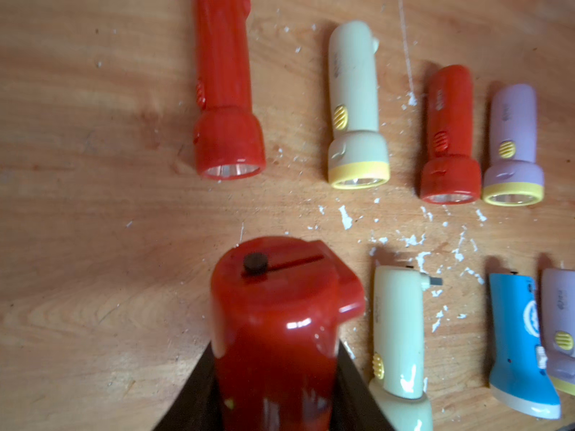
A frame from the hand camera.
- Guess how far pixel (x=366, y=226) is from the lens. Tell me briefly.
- Measured from the camera, pixel (x=366, y=226) is 22.5 centimetres away.
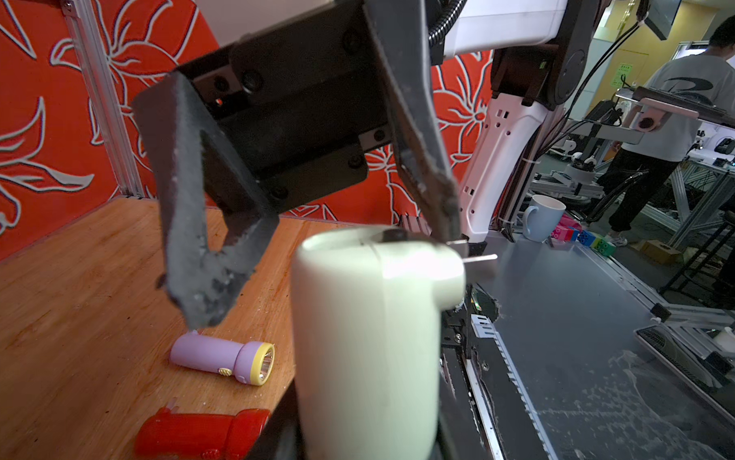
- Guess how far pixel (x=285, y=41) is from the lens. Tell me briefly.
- Measured from the camera, pixel (x=285, y=41) is 10.0 centimetres away.
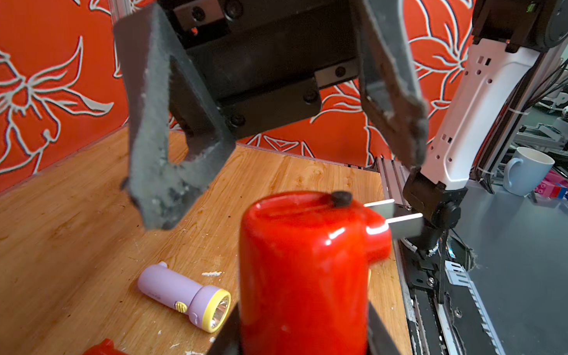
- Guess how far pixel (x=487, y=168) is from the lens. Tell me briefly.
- Measured from the camera, pixel (x=487, y=168) is 66.0 centimetres away.
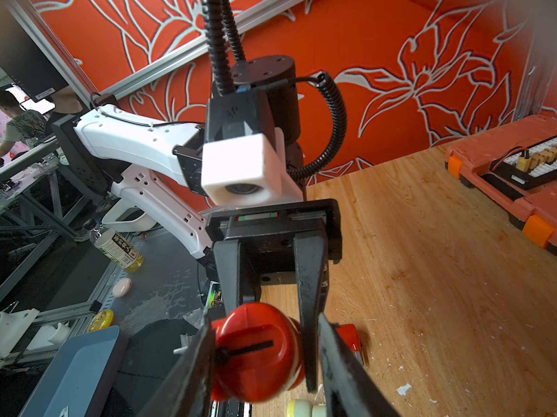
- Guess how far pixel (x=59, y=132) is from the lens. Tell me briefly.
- Measured from the camera, pixel (x=59, y=132) is 33.6 centimetres away.
